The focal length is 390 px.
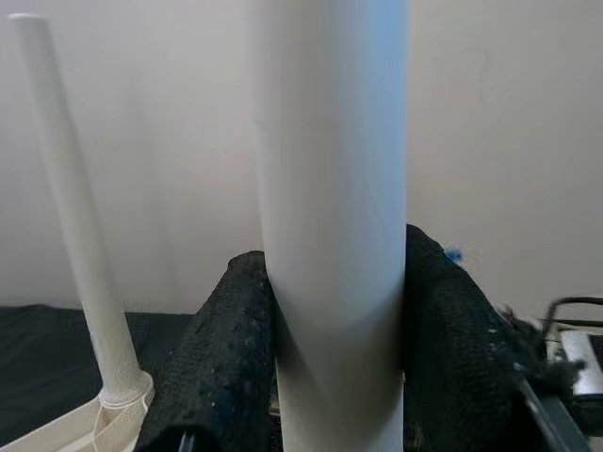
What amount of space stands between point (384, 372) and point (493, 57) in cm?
53.0

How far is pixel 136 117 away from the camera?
0.54 meters

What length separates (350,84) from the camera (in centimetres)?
6.2

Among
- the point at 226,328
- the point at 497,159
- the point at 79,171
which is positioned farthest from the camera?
the point at 497,159

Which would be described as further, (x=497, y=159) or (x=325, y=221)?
(x=497, y=159)

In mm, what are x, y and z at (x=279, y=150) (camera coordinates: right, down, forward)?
(-5, -13, 67)

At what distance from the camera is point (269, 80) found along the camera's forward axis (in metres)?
0.06

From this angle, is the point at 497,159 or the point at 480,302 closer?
the point at 480,302

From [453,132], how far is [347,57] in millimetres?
511

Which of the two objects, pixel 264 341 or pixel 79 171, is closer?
pixel 264 341

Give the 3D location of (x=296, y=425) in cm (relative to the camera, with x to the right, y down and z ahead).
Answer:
(-0.2, 4.4, 8.2)

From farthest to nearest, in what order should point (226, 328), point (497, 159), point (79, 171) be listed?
1. point (497, 159)
2. point (79, 171)
3. point (226, 328)

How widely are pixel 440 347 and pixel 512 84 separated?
544 mm

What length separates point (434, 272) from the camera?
2.78 inches

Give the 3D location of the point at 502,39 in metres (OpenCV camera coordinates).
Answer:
(0.249, -0.234, 0.484)

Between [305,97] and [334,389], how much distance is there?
5.7 centimetres

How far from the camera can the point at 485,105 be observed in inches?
20.15

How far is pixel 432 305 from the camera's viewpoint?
66 millimetres

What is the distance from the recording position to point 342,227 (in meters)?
0.07

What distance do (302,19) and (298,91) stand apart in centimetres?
1.1

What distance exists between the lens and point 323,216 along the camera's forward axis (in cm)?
6.6

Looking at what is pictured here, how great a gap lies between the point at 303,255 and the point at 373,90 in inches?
1.21

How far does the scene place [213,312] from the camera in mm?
66
